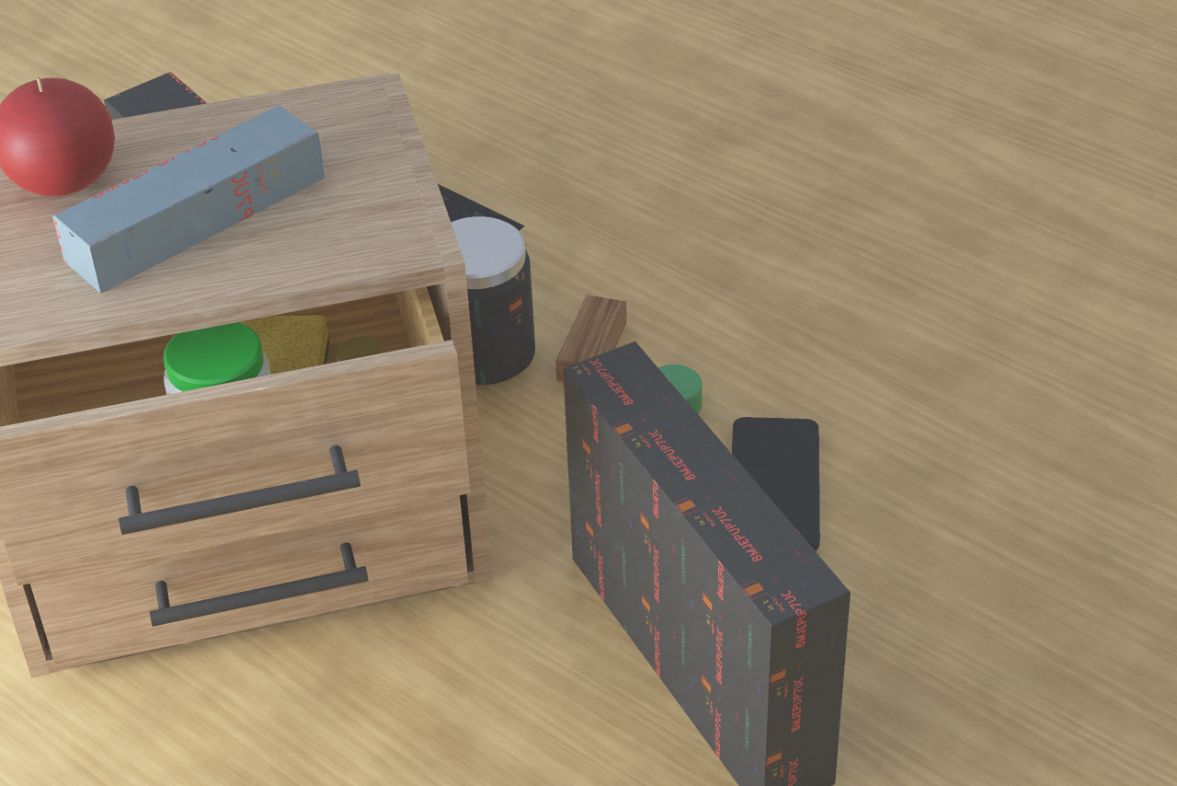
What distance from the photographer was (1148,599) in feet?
5.07

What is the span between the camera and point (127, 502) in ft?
4.37

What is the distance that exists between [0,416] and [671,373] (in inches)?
22.01

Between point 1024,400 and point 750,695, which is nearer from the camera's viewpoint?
point 750,695

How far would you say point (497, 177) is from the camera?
76.62 inches

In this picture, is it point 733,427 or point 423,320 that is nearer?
point 423,320

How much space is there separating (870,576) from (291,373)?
48.9cm

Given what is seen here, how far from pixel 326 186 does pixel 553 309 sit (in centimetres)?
40.1

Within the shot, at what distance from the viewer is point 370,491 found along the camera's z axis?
54.96 inches

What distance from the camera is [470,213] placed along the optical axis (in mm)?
1871

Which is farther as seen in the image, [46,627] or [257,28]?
[257,28]

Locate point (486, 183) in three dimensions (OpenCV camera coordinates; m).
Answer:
(-0.093, -0.192, 1.939)

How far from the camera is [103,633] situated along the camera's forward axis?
1.50 m

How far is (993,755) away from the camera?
144.6 centimetres

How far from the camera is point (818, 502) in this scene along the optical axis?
161.8 centimetres

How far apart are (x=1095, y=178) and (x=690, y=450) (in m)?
0.69

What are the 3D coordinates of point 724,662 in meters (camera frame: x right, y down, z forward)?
(0.088, 0.175, 1.376)
